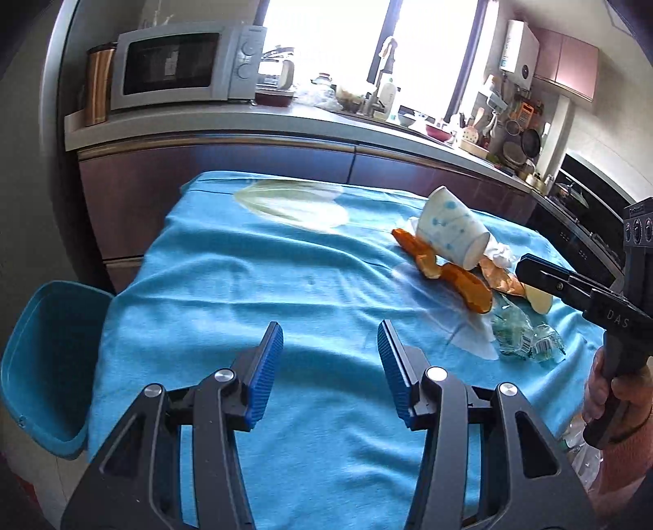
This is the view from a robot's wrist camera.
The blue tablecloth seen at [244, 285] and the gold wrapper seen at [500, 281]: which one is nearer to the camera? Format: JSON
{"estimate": "blue tablecloth"}

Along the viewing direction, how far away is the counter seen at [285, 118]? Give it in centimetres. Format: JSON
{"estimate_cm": 49}

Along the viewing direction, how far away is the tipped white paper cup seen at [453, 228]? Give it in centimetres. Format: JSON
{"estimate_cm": 25}

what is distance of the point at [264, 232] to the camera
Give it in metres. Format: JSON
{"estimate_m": 0.26}

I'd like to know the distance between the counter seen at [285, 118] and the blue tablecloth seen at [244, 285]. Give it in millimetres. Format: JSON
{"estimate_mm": 454}

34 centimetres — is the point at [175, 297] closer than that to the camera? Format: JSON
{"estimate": true}

